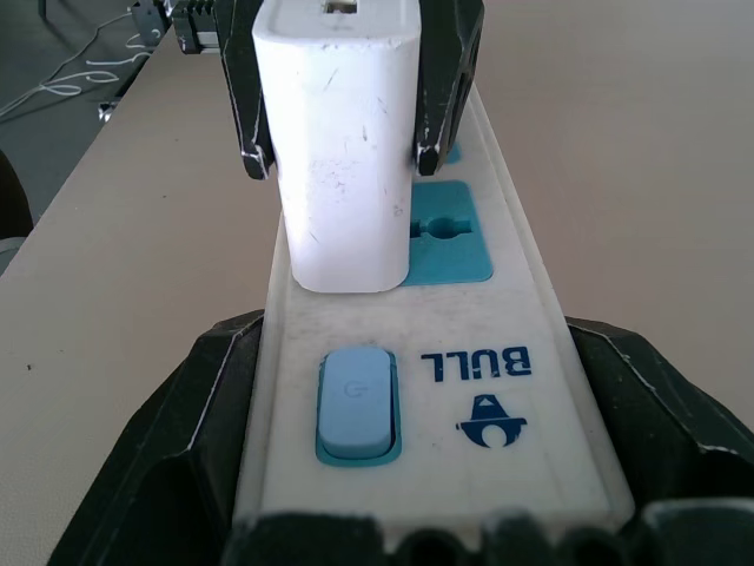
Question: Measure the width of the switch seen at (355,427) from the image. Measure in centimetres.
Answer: The width of the switch seen at (355,427) is 1.1 cm.

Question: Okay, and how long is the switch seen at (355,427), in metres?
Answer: The longest side of the switch seen at (355,427) is approximately 0.018 m.

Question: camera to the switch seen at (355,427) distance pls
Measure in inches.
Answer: In this image, the depth of the switch seen at (355,427) is roughly 2.8 in.

